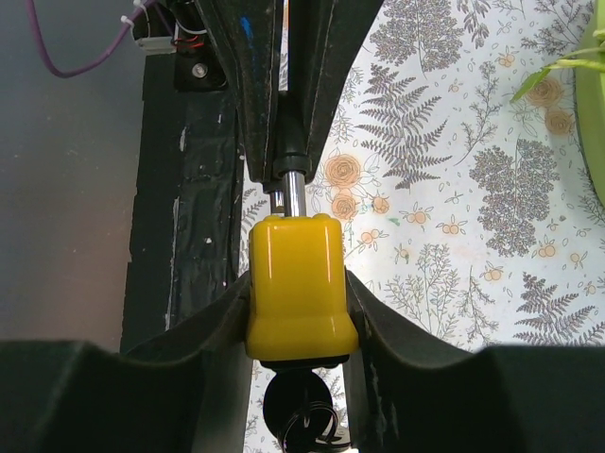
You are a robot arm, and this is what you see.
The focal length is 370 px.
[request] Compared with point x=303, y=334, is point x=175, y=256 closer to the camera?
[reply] No.
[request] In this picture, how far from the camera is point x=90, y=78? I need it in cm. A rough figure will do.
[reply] 48
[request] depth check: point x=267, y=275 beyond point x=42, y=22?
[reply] No.
